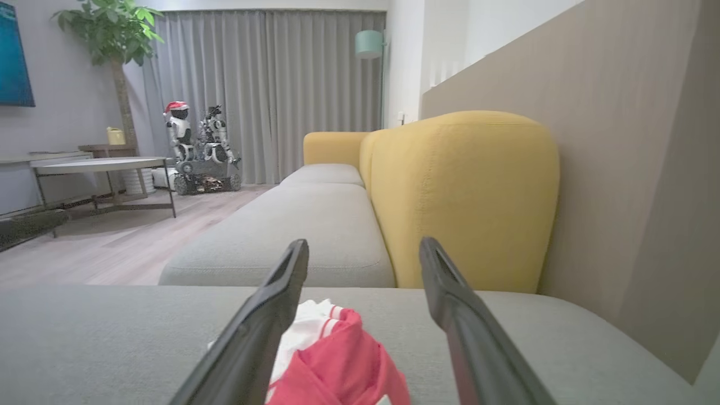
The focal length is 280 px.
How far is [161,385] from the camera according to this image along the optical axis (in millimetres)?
266

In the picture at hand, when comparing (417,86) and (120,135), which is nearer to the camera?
(417,86)

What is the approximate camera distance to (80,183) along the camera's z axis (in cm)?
222.4

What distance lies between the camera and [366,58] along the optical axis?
3.28 meters

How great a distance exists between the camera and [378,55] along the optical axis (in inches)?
120.61

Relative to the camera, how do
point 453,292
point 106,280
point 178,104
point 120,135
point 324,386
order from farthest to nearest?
point 178,104, point 120,135, point 106,280, point 324,386, point 453,292

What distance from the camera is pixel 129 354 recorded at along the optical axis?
0.996 ft

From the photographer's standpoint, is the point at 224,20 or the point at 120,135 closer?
the point at 120,135

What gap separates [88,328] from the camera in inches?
13.69

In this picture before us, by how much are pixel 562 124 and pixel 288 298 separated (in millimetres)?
706

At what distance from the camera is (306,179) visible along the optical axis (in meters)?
1.82

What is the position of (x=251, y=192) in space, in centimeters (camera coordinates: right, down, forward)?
(-124.6, -37.4, 317.0)

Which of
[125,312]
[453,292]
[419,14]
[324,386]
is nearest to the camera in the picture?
[453,292]

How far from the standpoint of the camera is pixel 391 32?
2890 mm

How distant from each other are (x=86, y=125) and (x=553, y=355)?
372.6 cm

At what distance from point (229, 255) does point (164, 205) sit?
6.445 ft

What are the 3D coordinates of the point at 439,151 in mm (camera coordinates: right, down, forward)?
(153, -144, 536)

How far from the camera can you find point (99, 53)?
2.54 metres

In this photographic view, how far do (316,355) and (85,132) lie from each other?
3.56 meters

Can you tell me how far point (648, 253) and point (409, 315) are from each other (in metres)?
0.40

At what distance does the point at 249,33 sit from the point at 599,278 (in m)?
4.12

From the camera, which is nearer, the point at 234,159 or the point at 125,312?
the point at 125,312

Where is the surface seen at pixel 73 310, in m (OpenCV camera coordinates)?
(-0.424, 0.127, 0.392)
